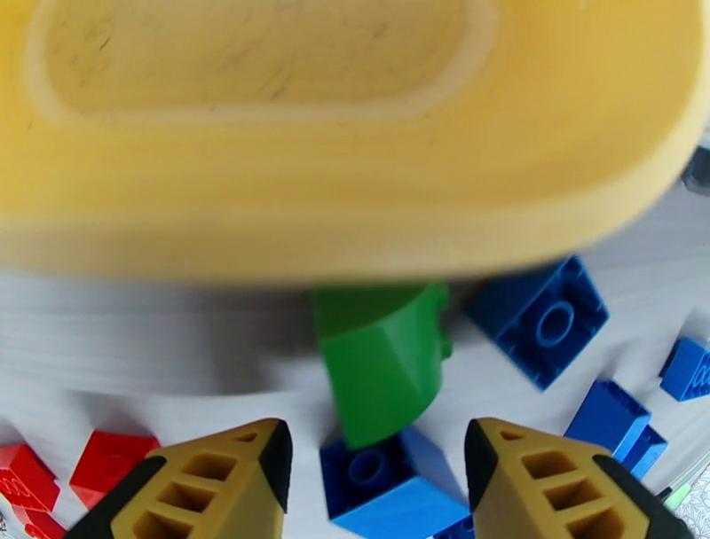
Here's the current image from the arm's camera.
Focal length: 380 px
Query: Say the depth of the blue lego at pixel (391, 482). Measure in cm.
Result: It's 9.1 centimetres away.
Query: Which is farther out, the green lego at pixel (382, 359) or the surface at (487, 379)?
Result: My answer is the surface at (487, 379).
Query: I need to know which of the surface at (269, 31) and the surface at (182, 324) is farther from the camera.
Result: My answer is the surface at (182, 324).
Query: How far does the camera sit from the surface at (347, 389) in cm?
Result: The surface at (347, 389) sits about 7.3 centimetres away.
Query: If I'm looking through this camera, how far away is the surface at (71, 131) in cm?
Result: About 6.3 centimetres.
